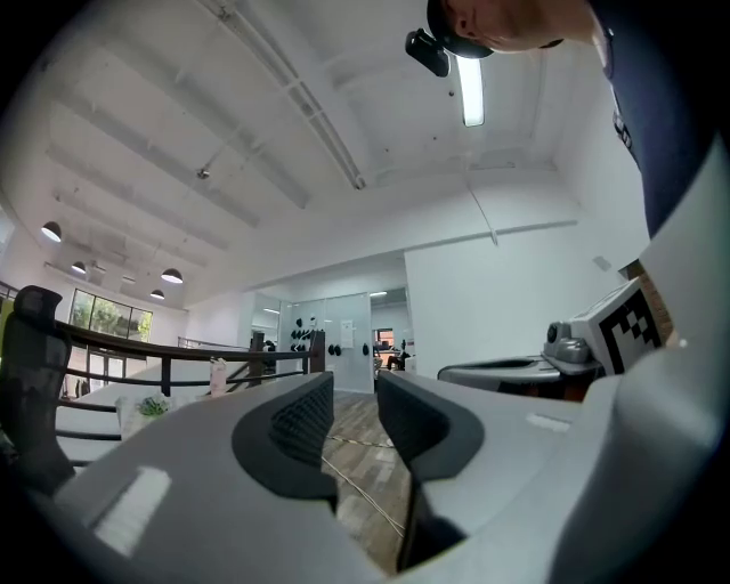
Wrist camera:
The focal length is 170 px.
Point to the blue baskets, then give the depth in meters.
not in view
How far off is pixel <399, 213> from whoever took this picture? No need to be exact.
2.2 metres
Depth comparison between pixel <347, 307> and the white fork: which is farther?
no white fork in this image
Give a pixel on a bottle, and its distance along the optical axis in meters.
<217, 373>, 0.7 metres
